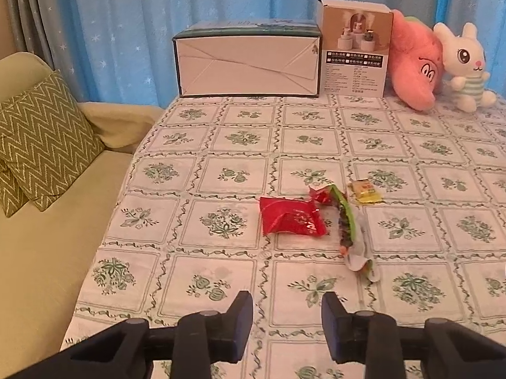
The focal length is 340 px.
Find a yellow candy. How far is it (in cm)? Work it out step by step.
Position in the image: (365, 192)
Opposite edges: (355, 180), (372, 204)
Apparent size = √((372 − 355)² + (204 − 180)²) = 29 px
Actual size ≈ 3.7 cm
Distance = focal length × actual size / apparent size = 340 × 3.7 / 29 = 43.4 cm
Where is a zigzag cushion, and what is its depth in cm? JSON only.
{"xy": [34, 135], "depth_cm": 82.9}
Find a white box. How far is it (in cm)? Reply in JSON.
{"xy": [248, 61], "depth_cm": 57.4}
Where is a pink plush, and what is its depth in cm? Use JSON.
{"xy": [415, 63], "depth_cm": 59.0}
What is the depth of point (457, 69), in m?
0.568
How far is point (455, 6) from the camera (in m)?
0.643
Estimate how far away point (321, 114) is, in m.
0.567
